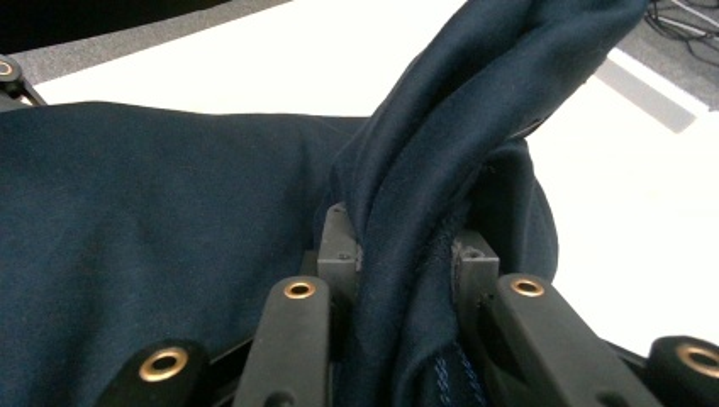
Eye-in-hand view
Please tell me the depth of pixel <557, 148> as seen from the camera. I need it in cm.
23.9 cm
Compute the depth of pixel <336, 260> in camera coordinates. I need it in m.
0.080 m
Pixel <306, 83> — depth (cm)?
29.9 cm
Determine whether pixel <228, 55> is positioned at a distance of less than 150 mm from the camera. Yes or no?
No
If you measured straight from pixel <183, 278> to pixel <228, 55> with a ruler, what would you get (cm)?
25.5 cm
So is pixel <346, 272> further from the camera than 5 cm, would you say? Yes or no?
Yes
